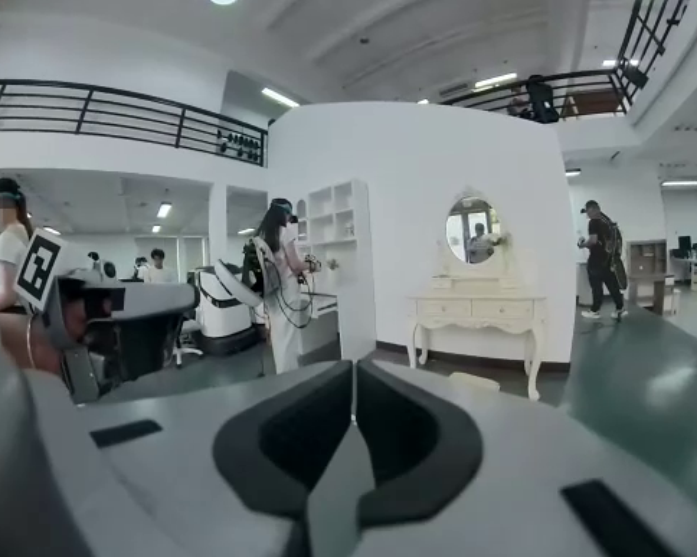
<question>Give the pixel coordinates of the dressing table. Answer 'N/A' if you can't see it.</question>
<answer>(477, 310)</answer>
